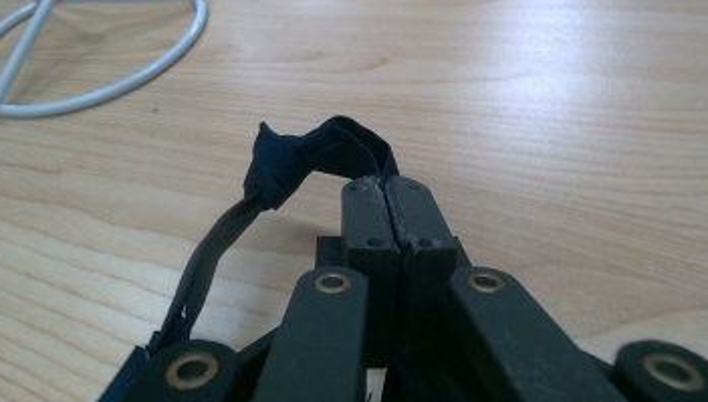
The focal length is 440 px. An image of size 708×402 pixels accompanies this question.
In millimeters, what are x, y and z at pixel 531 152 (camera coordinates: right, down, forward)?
(67, -18, 165)

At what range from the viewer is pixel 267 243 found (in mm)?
152

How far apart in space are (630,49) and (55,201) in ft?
0.832

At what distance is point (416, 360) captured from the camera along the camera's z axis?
0.083 m

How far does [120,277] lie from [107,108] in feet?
0.321

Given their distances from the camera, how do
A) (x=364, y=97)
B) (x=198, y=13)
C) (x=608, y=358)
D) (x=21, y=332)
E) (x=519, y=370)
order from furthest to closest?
1. (x=198, y=13)
2. (x=364, y=97)
3. (x=21, y=332)
4. (x=608, y=358)
5. (x=519, y=370)

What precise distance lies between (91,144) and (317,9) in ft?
0.442

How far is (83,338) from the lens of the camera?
0.137m

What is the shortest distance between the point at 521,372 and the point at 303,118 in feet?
0.497

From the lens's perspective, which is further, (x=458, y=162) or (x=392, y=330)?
(x=458, y=162)

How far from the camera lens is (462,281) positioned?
7.4 cm

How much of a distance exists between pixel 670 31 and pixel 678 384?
0.205m

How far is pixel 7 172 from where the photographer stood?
0.186 m

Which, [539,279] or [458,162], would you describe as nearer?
[539,279]

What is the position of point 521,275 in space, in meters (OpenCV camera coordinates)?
(0.052, 0.023, 0.136)

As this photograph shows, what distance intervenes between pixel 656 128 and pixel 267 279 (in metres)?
0.155

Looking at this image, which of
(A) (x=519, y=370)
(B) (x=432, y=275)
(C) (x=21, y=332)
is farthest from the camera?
(C) (x=21, y=332)

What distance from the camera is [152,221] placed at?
162 mm

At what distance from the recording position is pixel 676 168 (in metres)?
0.154

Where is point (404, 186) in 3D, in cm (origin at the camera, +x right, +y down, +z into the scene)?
(1.2, -0.3, 10.6)

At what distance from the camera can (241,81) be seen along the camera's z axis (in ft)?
0.680

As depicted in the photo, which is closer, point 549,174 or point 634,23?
point 549,174

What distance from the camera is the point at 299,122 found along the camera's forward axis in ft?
0.612
